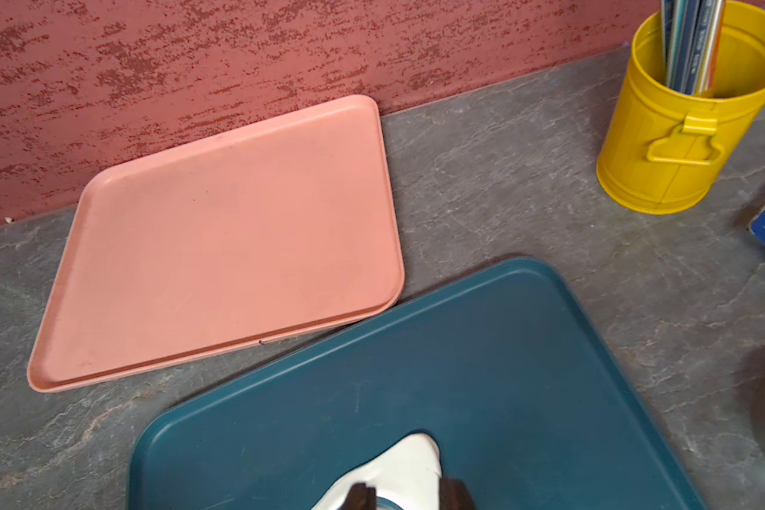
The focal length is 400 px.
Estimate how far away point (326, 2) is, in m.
0.381
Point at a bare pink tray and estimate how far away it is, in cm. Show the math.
Position in the image: (234, 238)
Endpoints: (55, 280), (391, 199)
Size in pixels = sqrt((391 - 55)**2 + (280 - 199)**2) = 346 px
True size ~ 38.2 cm
Distance from the camera = focal length * true size / size in pixels = 400 * 38.2 / 346 = 44.2 cm
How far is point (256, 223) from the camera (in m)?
0.425
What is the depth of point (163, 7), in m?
0.365
